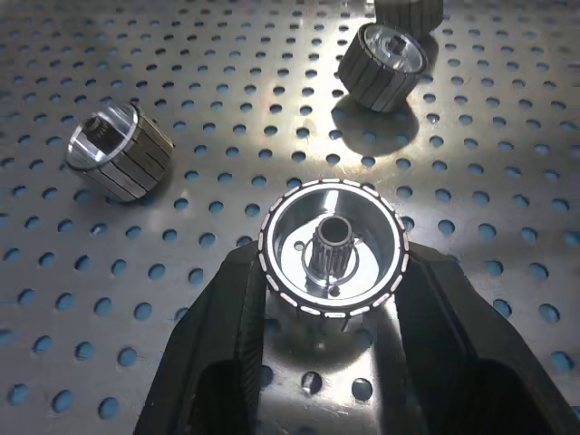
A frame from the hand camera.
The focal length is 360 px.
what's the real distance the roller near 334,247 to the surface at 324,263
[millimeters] 8 mm
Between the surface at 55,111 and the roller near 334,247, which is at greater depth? The surface at 55,111.
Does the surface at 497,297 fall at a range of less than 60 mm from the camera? no
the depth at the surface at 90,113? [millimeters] Approximately 189 mm.
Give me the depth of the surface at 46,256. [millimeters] About 141 mm from the camera.
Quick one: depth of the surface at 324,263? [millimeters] I'd say 99 mm.
